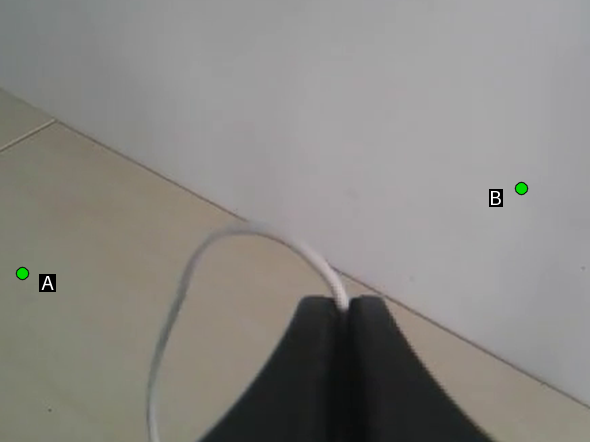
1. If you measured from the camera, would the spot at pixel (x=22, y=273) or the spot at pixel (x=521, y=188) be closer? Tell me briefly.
the spot at pixel (x=521, y=188)
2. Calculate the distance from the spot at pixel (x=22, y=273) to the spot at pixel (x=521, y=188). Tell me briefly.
That's roughly 22.6 in.
